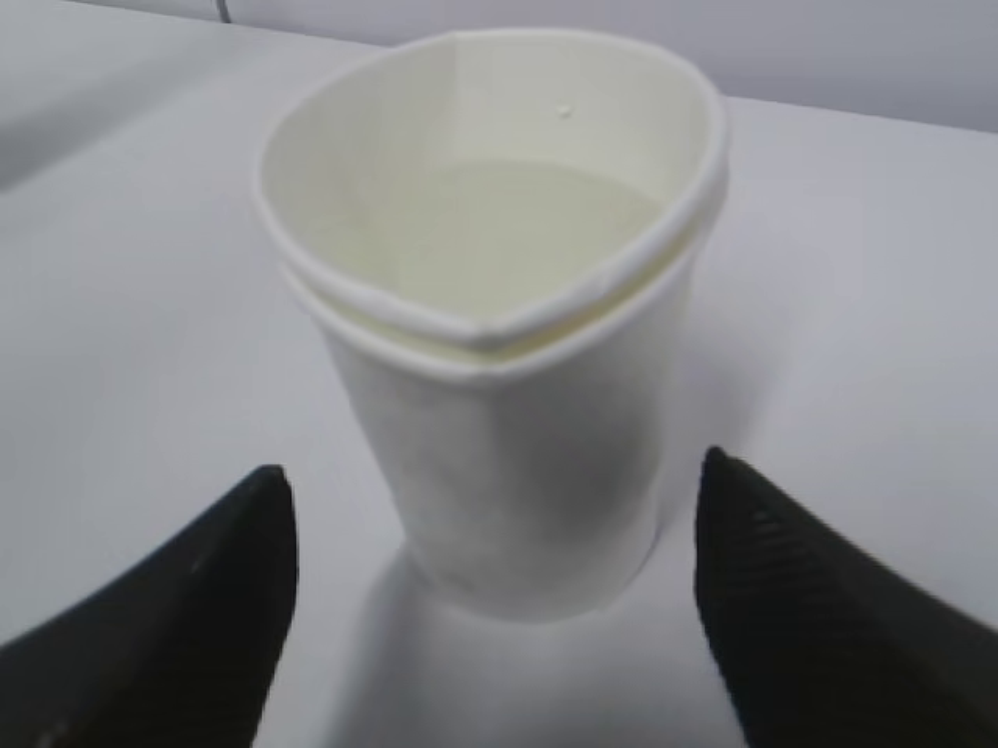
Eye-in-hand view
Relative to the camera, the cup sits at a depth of 8cm.
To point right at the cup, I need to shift 0cm left and 4cm up.
